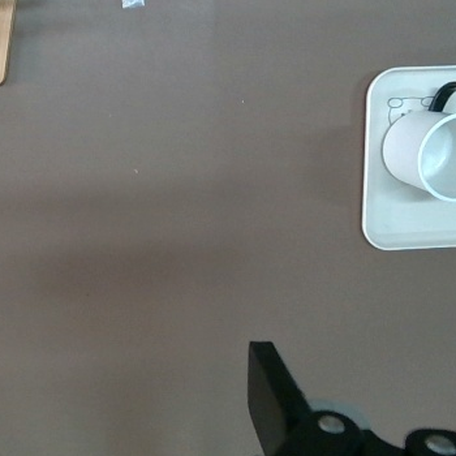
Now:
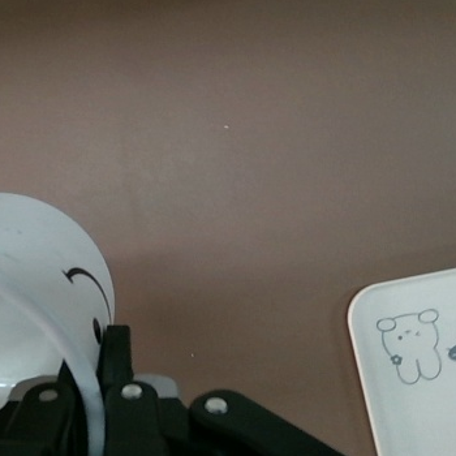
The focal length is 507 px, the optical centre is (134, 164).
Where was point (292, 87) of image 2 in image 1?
out of view
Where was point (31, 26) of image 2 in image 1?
out of view
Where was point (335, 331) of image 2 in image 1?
[354, 103]
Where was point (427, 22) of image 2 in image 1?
out of view
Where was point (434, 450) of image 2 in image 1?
[402, 197]
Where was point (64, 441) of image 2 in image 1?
on the gripper
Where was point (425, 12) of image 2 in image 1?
out of view
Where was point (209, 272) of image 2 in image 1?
[267, 38]
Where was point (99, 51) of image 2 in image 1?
out of view
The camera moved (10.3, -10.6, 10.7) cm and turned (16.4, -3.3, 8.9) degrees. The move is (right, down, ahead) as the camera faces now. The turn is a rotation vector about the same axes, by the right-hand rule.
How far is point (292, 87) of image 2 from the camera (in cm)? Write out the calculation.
Same point in image 1: out of view, so can't triangulate
Depth by eye ≈ 50.2 cm
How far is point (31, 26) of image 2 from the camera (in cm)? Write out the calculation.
Same point in image 1: out of view, so can't triangulate
Depth by eye ≈ 51.4 cm
